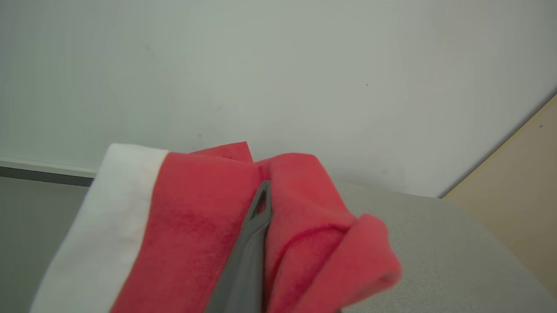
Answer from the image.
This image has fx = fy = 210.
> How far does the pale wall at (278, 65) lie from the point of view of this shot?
47.9 cm
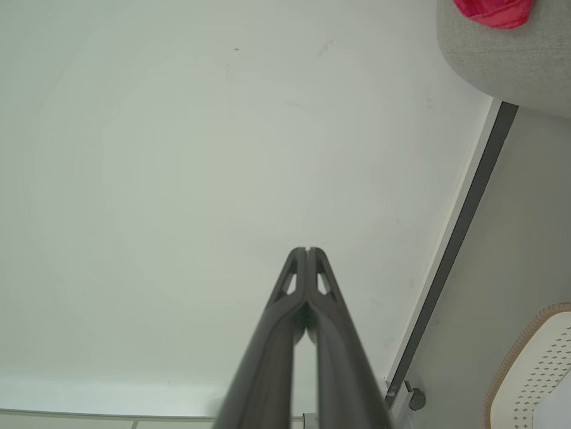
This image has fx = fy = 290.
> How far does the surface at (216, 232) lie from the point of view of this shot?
73.3 cm
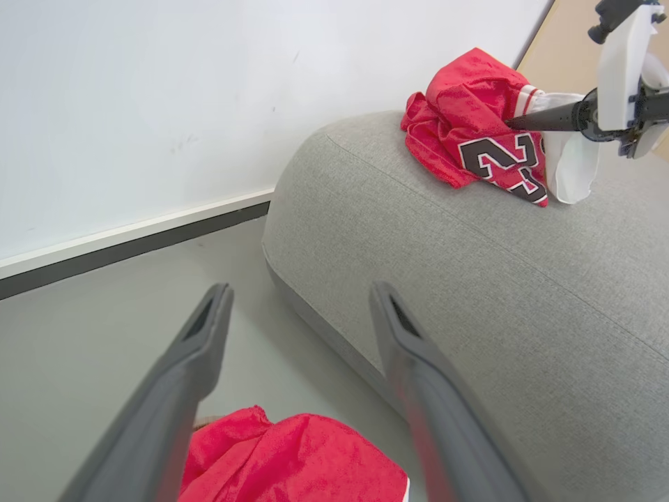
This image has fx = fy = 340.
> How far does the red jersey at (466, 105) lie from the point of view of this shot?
37.4 cm
